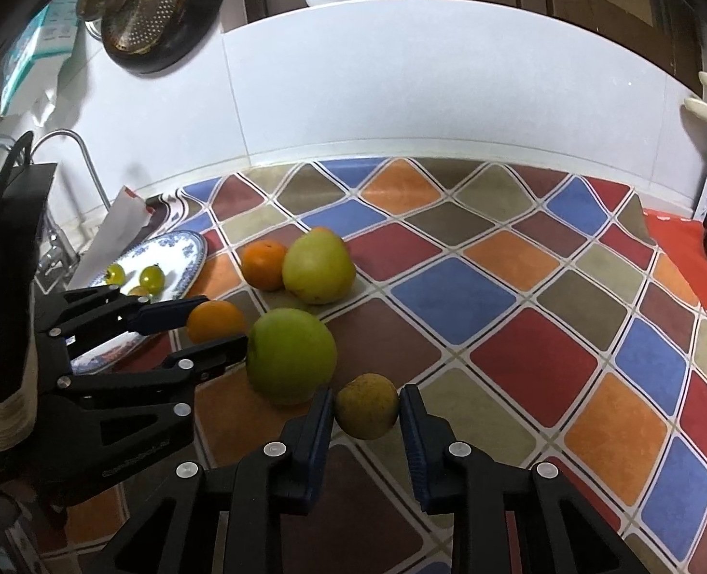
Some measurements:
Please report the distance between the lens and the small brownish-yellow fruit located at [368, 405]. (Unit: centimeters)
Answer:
10.5
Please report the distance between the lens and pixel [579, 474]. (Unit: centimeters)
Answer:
9.5
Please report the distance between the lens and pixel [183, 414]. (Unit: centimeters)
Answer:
9.2
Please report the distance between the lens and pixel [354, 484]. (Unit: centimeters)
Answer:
11.7
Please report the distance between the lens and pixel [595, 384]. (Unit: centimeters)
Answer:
13.0
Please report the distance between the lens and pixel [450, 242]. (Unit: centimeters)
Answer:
25.2
